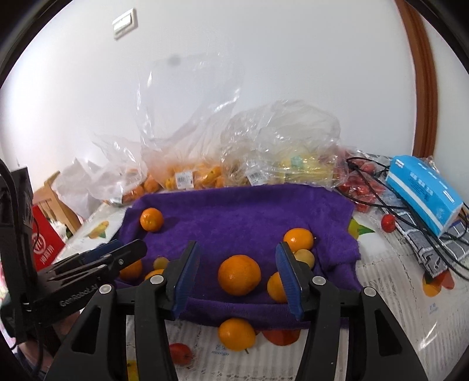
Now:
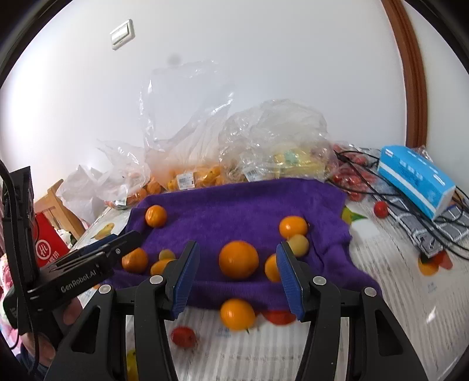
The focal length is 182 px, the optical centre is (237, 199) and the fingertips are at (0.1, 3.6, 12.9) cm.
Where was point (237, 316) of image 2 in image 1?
[237, 338]
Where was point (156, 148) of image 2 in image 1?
[153, 147]
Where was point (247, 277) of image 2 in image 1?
[248, 293]
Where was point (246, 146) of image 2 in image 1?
[251, 147]
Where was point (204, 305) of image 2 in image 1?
[202, 322]
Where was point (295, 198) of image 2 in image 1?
[300, 207]
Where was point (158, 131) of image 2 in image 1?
[157, 126]
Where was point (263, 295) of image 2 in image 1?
[265, 314]
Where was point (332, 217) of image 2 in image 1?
[341, 232]
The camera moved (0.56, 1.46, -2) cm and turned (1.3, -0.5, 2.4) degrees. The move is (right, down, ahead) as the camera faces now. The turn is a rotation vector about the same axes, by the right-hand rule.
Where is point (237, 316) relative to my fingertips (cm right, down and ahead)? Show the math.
In image 1: (237, 338)
Lens distortion: too large to triangulate
Depth by eye ≈ 13.6 cm
Right of the camera ≈ 0.0 cm
Down from the camera ≈ 10.3 cm
From the fingertips = (right, down, depth) − fingertips = (0.0, 10.3, 13.6) − (0.1, 3.6, 12.9) = (-0.1, 6.7, 0.7) cm
Would the fingertips close on that exact spot? no
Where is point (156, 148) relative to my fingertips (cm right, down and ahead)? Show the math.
In image 1: (153, 147)
Lens distortion: too large to triangulate
Depth by eye ≈ 22.6 cm
Right of the camera ≈ -11.2 cm
Down from the camera ≈ -7.2 cm
From the fingertips = (right, down, depth) − fingertips = (-11.2, -7.2, 22.6) − (0.1, 3.6, 12.9) = (-11.3, -10.8, 9.7) cm
Would the fingertips close on that exact spot? no
